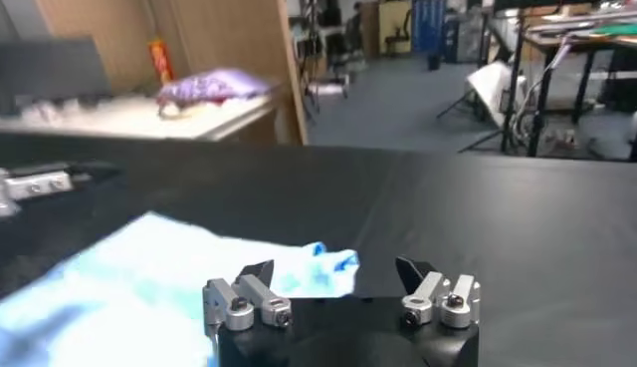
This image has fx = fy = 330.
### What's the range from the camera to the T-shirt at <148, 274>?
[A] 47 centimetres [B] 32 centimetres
[B] 32 centimetres

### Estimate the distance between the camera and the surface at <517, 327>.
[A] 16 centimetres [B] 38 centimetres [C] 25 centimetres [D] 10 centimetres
[C] 25 centimetres

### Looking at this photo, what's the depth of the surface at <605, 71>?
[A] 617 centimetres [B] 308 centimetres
[B] 308 centimetres

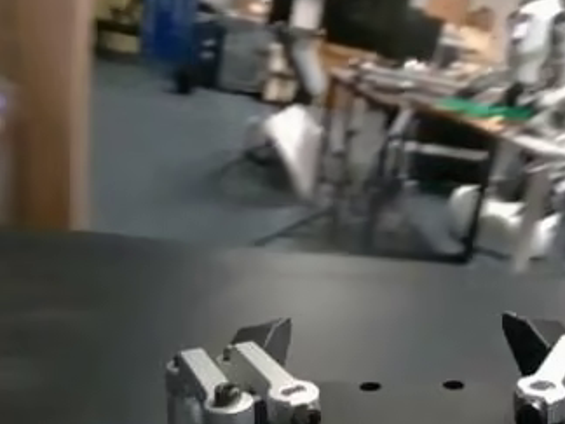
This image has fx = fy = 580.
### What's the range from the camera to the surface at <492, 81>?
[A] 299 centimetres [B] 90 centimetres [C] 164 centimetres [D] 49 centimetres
[A] 299 centimetres

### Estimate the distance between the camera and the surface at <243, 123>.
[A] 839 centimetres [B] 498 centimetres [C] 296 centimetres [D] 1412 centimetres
[B] 498 centimetres

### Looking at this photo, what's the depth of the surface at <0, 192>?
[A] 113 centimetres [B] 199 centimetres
[A] 113 centimetres

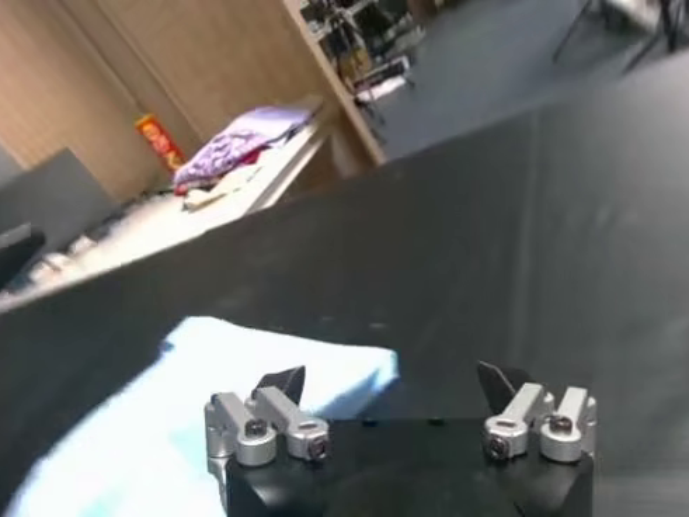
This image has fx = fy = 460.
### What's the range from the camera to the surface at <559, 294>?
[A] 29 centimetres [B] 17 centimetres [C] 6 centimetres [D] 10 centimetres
[A] 29 centimetres

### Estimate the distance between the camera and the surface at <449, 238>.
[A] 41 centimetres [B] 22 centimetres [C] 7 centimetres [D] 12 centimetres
[A] 41 centimetres

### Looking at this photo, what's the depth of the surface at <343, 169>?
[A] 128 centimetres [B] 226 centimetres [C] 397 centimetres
[A] 128 centimetres

